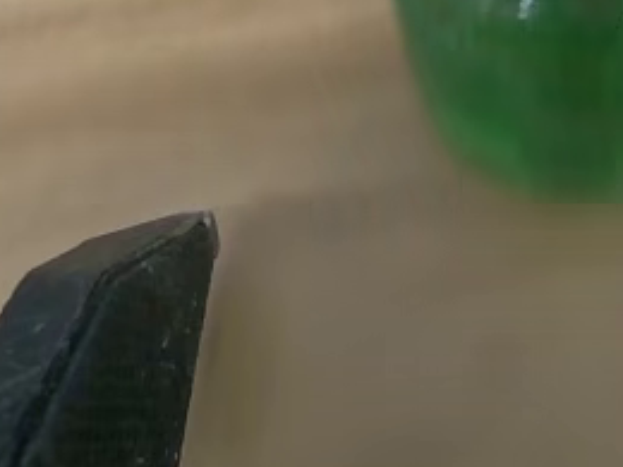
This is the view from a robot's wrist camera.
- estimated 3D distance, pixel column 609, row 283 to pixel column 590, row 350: 0.8 centimetres.
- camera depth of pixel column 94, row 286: 7.8 centimetres.
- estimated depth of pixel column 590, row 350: 9.5 centimetres.
